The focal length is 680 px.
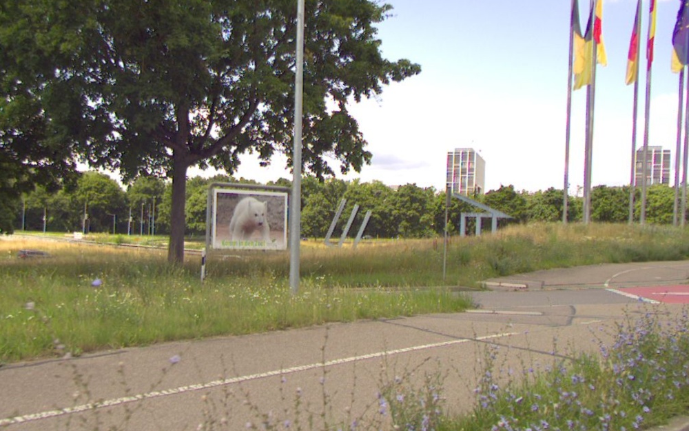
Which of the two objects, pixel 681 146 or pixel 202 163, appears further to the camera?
pixel 681 146

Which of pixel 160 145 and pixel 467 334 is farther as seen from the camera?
pixel 160 145

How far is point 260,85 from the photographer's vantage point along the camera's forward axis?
62.8 feet

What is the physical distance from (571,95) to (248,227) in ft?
91.7

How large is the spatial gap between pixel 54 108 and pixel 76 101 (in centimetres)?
446

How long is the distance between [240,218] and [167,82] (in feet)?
137

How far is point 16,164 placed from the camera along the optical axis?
28.0 meters

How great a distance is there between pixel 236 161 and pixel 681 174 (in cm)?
4161

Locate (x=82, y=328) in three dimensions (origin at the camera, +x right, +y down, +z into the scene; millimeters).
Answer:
(-2644, 1105, 6590)

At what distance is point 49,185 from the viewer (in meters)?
26.8

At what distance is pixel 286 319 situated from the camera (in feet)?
26.9

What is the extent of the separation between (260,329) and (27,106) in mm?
17459

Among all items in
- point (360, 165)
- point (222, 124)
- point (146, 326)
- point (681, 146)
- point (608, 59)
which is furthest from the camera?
point (681, 146)

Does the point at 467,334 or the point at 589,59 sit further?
the point at 589,59

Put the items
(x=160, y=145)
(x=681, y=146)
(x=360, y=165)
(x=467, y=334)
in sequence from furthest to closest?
(x=681, y=146) → (x=360, y=165) → (x=160, y=145) → (x=467, y=334)

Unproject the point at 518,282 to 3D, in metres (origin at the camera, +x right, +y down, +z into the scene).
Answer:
(5.38, 2.05, 22.85)

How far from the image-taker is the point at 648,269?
27711 mm

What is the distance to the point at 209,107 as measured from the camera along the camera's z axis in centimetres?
2754

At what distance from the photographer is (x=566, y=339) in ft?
28.0

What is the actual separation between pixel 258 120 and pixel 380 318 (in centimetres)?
1523

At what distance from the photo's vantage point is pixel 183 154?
76.3 ft

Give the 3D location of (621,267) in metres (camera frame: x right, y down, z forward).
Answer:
(10.41, 1.92, 28.28)

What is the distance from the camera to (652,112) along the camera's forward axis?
171ft
